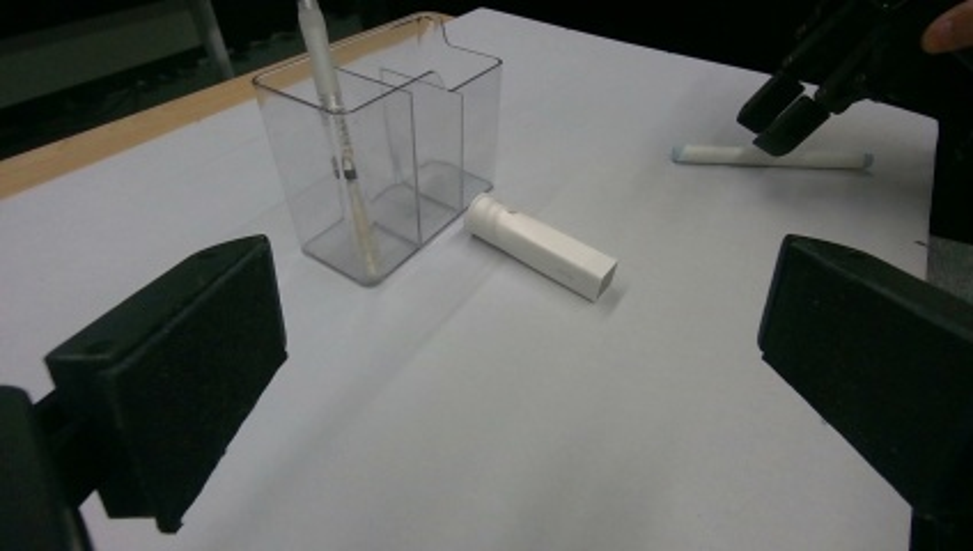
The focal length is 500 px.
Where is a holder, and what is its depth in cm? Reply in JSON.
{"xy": [421, 86], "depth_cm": 23.4}
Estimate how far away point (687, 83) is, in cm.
48.2
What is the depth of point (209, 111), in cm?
45.7
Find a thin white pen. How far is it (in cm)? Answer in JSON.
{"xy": [333, 88], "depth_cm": 24.7}
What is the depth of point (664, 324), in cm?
25.8
